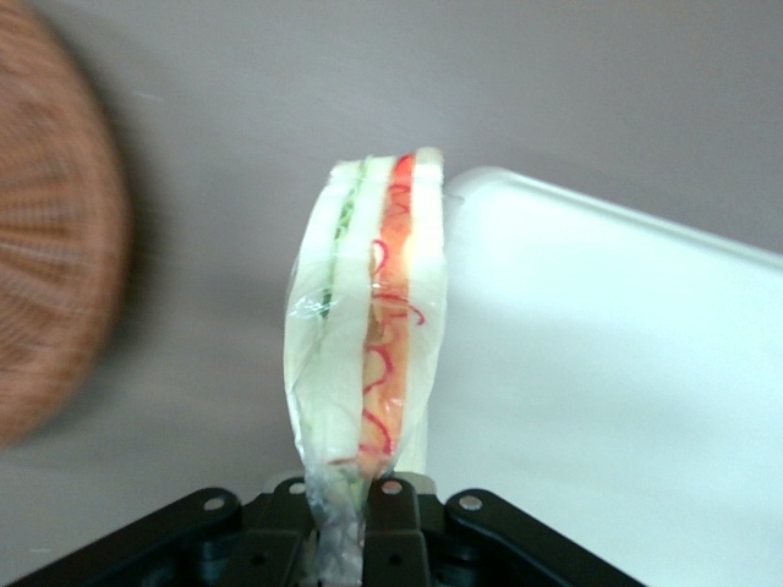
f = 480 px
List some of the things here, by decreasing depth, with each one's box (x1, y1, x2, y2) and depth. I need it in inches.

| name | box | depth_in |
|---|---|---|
| white plastic tray | [428, 169, 783, 587] | 12.3 |
| brown wicker basket | [0, 0, 130, 446] | 10.9 |

